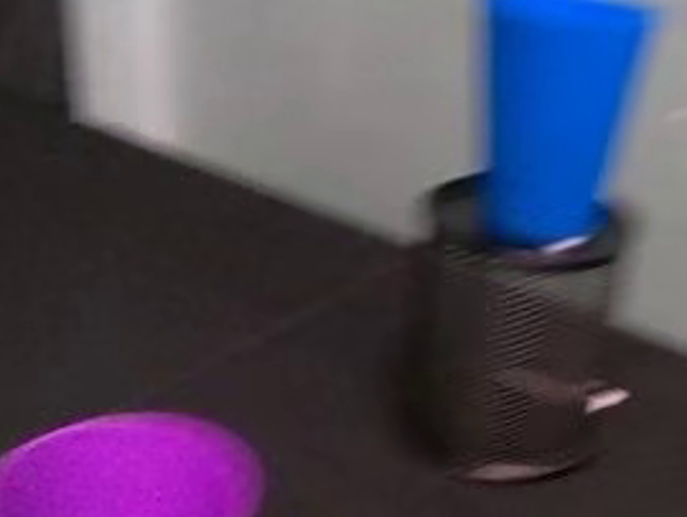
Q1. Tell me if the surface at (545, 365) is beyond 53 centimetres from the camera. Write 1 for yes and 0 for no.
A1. 0

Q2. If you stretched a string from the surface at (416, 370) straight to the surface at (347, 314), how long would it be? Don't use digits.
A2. ten centimetres

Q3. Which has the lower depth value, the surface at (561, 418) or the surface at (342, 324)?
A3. the surface at (561, 418)

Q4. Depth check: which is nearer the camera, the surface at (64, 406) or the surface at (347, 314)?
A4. the surface at (64, 406)

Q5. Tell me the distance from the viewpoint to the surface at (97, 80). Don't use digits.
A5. one hundred twenty-four centimetres

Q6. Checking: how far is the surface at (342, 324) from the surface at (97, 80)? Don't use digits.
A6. eighty-three centimetres

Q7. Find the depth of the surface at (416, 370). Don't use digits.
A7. forty-one centimetres

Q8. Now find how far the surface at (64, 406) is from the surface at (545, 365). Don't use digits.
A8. twenty centimetres

